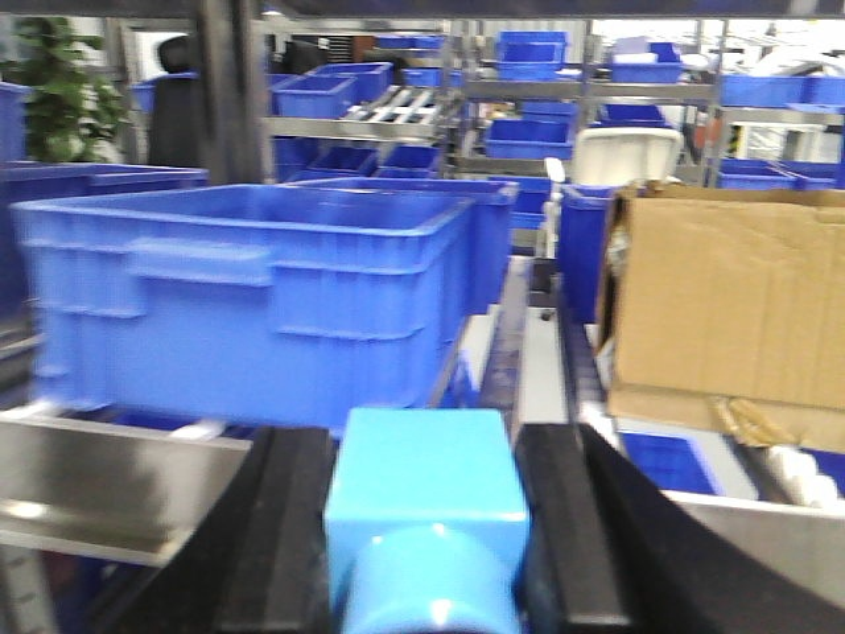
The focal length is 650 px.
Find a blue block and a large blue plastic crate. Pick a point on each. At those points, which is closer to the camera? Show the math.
Blue block: pixel (427, 521), depth ≈ 9.1 cm
Large blue plastic crate: pixel (271, 304), depth ≈ 45.5 cm
Compare the depths: 9.1 < 45.5
Closer: blue block
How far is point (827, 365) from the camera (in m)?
0.47
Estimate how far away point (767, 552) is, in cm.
41.9
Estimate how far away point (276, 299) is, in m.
0.45
